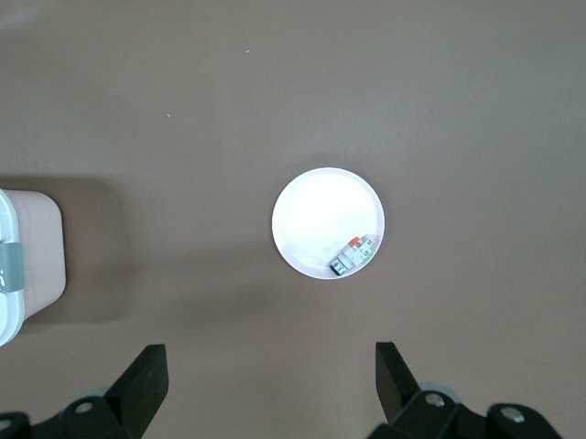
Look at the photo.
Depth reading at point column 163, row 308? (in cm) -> ~61.9 centimetres.
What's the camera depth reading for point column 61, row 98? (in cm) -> ~58.5 centimetres.
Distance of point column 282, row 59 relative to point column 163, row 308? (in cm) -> ~46.8 centimetres.
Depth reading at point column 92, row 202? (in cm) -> ~60.2 centimetres.
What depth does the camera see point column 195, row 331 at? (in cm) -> ~62.2 centimetres.
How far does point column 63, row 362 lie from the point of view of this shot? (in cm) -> ~63.3 centimetres.
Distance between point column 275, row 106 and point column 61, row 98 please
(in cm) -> ~35.6 centimetres.
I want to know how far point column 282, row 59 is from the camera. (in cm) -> ~57.2 centimetres.
